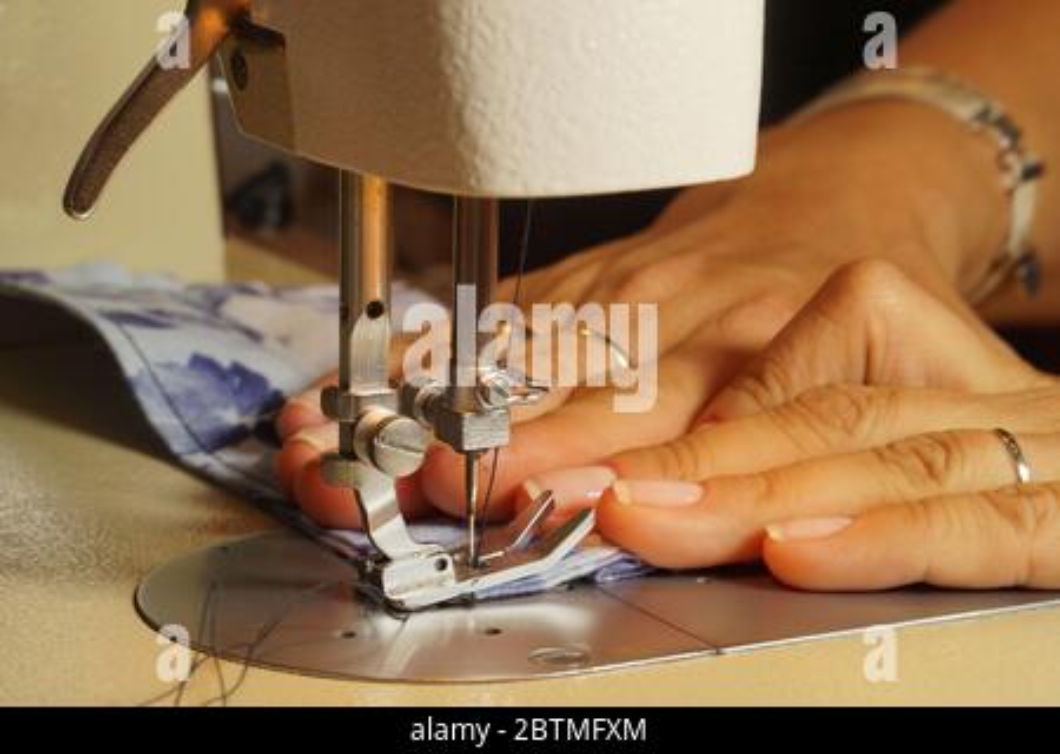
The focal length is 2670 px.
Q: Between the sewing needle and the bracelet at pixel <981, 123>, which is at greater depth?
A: the bracelet
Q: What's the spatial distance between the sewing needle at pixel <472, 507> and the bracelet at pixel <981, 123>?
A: about 9.2 inches
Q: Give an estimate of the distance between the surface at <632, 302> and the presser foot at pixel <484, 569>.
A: about 4.4 inches
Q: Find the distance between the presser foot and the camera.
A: about 14.2 inches
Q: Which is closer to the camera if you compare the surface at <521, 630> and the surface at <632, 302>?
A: the surface at <521, 630>
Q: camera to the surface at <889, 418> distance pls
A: about 15.4 inches
